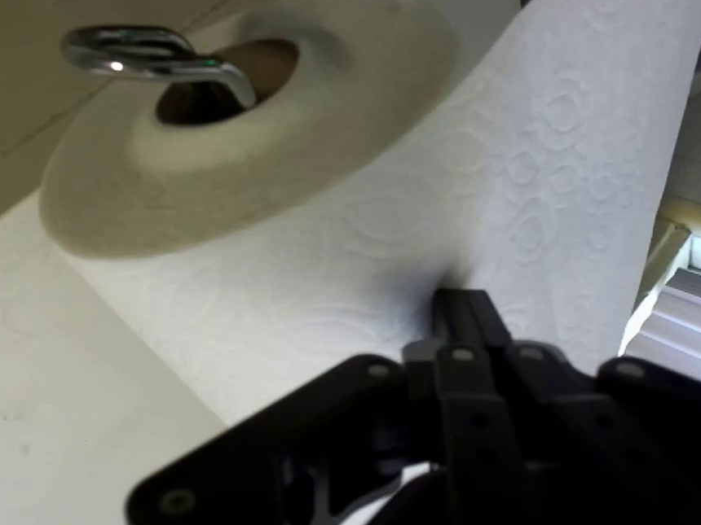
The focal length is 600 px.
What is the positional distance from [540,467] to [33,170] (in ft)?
0.710

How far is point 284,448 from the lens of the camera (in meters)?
0.096

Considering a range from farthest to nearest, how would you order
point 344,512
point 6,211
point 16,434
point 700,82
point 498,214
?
point 700,82, point 16,434, point 6,211, point 498,214, point 344,512

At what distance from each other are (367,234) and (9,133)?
0.201 meters

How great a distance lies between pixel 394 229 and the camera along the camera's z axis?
0.151m

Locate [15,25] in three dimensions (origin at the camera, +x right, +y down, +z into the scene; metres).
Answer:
(-0.225, -0.160, 0.404)

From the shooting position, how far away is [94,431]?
0.888ft

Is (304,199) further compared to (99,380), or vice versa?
(99,380)

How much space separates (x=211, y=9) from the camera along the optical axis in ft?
0.997

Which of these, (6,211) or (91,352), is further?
(91,352)

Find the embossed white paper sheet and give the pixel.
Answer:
[557,181]

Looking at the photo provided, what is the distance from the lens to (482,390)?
0.112m

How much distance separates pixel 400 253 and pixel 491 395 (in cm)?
5.7

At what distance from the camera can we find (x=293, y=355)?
16.2 cm

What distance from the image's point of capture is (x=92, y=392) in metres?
0.263

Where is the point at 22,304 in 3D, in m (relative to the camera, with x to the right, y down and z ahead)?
(-0.126, 0.016, 0.230)

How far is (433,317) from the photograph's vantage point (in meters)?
0.166

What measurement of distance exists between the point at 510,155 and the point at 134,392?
206mm
